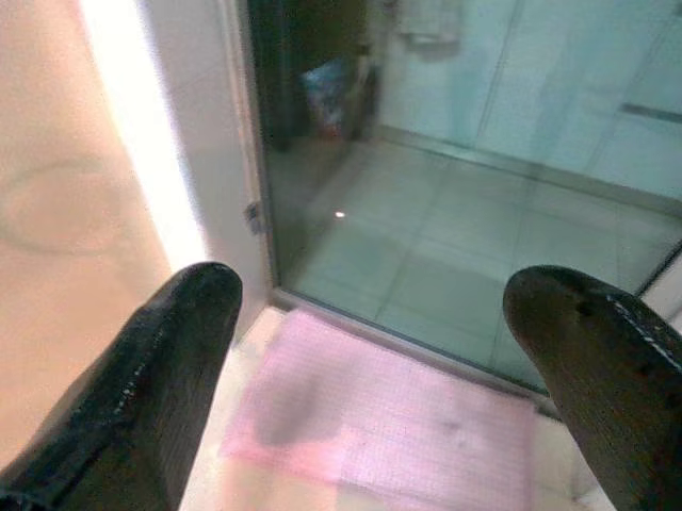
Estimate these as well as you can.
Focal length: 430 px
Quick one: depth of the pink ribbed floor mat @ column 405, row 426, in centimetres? 76.1 centimetres
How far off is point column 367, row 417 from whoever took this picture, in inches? 30.5 inches
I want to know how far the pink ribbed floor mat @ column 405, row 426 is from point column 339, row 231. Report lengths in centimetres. 37.6 centimetres
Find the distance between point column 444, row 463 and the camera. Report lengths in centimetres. 71.8 centimetres
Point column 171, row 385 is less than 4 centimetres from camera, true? no
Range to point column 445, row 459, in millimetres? 723 millimetres
